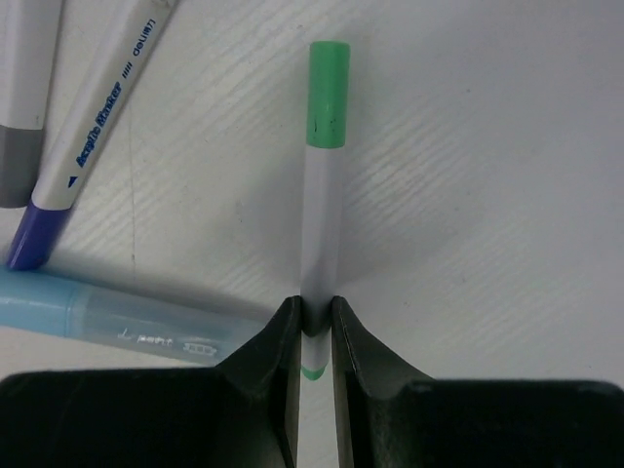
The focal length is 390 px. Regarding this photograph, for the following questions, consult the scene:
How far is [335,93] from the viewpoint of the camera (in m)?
0.12

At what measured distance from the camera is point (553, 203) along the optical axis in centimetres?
14.8

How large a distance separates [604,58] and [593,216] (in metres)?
0.06

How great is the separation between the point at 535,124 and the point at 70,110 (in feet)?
0.53

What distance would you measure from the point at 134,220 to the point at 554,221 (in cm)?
16.4

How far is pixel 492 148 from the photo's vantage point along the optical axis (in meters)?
0.14

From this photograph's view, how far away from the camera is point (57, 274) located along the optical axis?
154 mm

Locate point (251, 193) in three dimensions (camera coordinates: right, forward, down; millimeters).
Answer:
(-26, 144, -17)

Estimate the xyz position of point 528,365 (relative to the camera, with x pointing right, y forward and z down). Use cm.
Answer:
(9.7, 17.5, 5.8)

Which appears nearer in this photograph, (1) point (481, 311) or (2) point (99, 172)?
(2) point (99, 172)

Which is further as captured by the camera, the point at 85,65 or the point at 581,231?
the point at 581,231

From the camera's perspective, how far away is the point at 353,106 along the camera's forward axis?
134 mm

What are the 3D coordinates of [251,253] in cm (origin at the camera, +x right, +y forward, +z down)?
(-2.7, 15.2, 0.5)

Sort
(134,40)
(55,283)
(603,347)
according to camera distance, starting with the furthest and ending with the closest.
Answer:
1. (603,347)
2. (55,283)
3. (134,40)

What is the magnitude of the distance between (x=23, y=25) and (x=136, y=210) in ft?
0.22

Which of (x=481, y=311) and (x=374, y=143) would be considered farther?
(x=481, y=311)

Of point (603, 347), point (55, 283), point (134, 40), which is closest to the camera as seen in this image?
point (134, 40)

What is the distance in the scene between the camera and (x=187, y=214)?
0.15 m

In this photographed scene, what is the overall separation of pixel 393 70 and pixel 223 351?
0.12m

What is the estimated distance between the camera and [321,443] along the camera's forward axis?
7.46 inches

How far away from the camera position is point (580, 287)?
0.530ft

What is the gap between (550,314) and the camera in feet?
0.54

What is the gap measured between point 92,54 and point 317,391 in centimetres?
16.0
